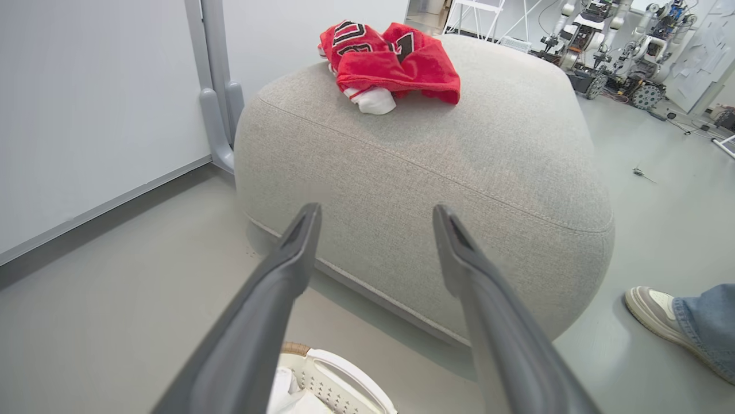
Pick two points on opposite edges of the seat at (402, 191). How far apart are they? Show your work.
Actual span: about 56.0 cm
Opposite edges: (238, 199), (601, 182)
Span in the image = sqrt((601 - 238)^2 + (199 - 182)^2) = 363 px
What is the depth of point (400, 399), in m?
0.45
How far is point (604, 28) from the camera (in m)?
2.16
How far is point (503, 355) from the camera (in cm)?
7.0
